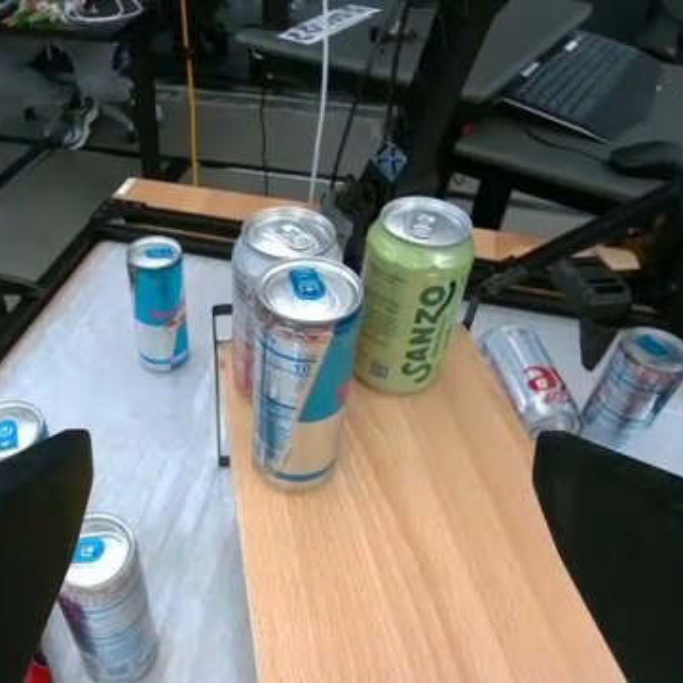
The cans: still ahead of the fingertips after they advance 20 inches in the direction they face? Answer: no
